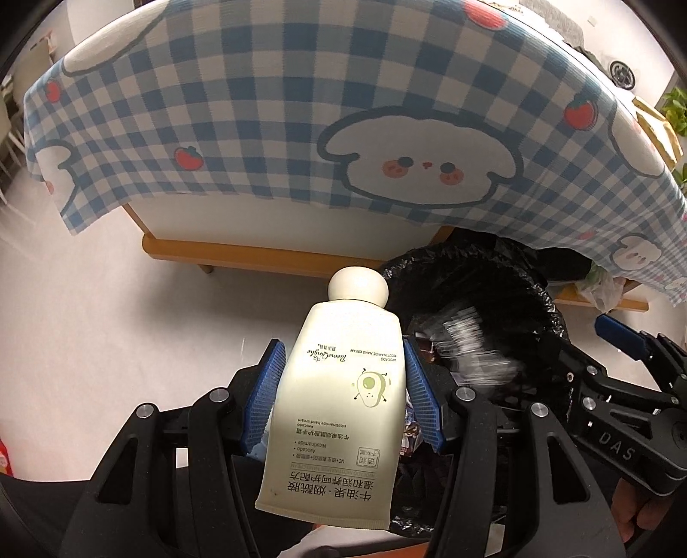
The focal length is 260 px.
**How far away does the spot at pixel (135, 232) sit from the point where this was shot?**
496 millimetres

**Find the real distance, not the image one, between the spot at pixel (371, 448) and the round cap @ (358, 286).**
68 millimetres

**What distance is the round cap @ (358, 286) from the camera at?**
117 millimetres

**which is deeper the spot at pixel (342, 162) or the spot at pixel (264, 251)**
the spot at pixel (264, 251)

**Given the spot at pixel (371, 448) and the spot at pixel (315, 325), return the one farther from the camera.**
the spot at pixel (315, 325)

